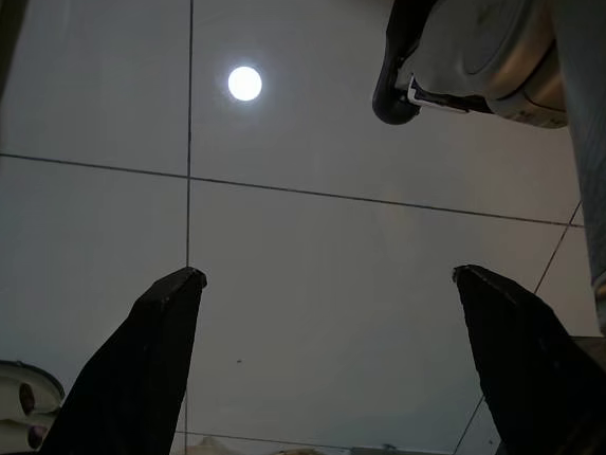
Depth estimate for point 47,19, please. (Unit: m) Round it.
It's roughly 0.48 m from the lens.
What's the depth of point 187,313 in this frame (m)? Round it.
Roughly 0.10 m from the viewpoint.
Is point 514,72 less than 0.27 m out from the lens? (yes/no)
Yes
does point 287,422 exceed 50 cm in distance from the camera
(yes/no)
Yes
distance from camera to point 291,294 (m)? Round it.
I'd estimate 0.69 m.
